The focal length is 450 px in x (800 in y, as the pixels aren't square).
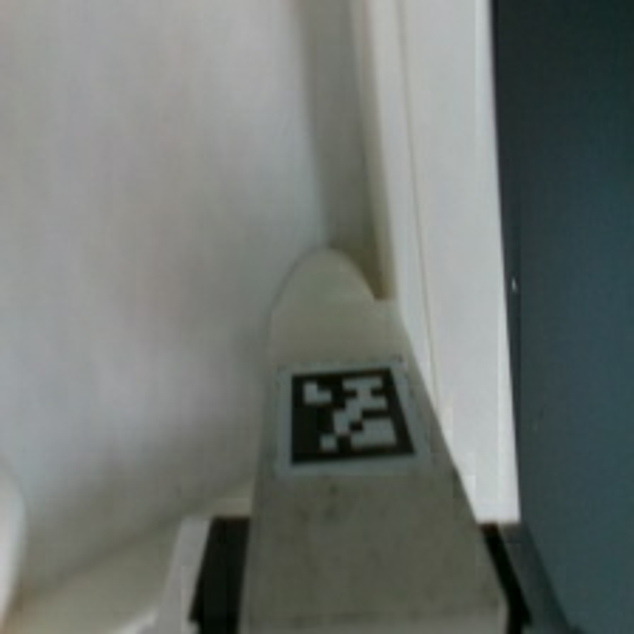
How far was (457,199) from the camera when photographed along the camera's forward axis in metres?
0.110

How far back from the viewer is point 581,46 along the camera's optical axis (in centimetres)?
13.7

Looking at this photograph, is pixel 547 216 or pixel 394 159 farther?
pixel 547 216

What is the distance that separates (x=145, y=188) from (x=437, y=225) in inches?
3.19

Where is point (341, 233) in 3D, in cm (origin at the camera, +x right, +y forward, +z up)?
(0.6, 13.7, 1.4)

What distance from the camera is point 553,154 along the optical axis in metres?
0.142

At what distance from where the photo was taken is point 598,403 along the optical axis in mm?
160

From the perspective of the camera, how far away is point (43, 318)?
0.131 m

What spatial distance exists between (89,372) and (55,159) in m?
0.036

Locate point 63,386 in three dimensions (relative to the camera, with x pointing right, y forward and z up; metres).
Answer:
(-0.077, 0.135, -0.013)

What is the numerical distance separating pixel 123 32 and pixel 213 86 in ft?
0.080

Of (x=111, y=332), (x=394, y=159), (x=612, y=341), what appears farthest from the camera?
(x=612, y=341)

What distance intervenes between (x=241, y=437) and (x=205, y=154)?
0.168 ft

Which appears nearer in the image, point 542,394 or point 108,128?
point 108,128

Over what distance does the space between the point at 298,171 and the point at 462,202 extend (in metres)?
0.047

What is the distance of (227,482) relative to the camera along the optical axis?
0.478 feet

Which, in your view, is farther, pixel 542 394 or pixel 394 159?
pixel 542 394

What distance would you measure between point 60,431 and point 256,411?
59 millimetres

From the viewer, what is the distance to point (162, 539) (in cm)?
14.3

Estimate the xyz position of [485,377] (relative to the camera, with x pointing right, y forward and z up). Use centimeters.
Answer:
(4.4, 12.0, -1.0)

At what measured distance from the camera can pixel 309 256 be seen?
13.6cm

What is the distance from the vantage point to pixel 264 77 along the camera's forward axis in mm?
126

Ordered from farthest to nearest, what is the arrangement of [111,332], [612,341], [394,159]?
[612,341], [111,332], [394,159]
